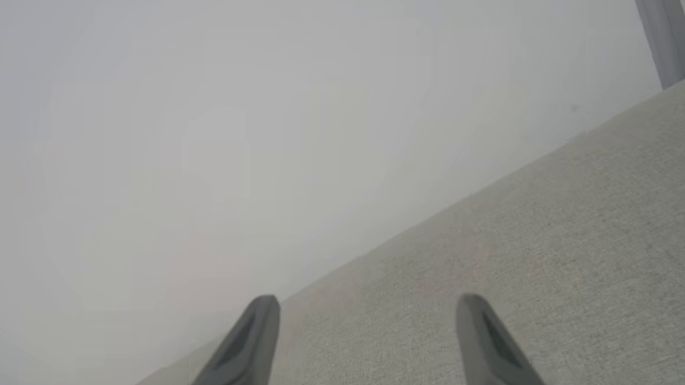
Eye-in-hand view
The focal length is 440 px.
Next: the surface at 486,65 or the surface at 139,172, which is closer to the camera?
the surface at 486,65

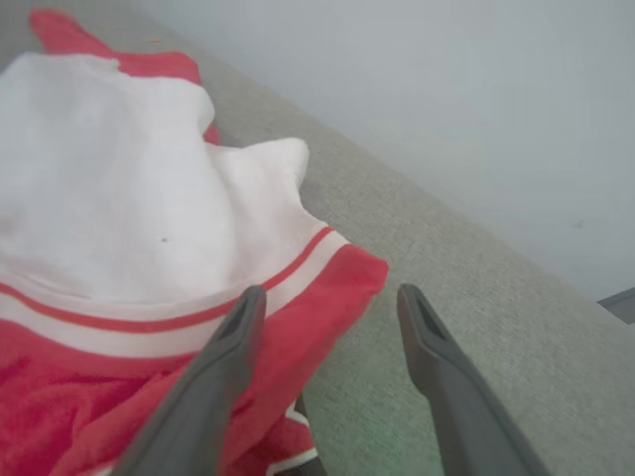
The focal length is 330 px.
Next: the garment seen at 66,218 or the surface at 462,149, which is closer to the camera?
the garment seen at 66,218

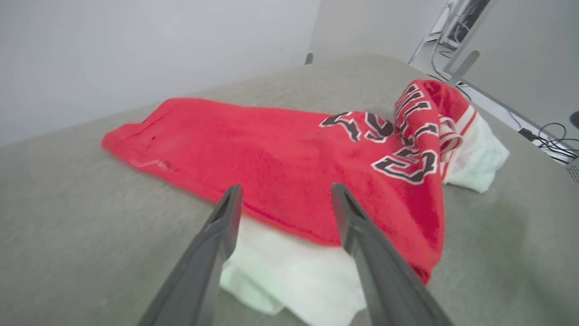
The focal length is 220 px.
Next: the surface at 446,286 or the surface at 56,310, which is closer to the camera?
the surface at 56,310

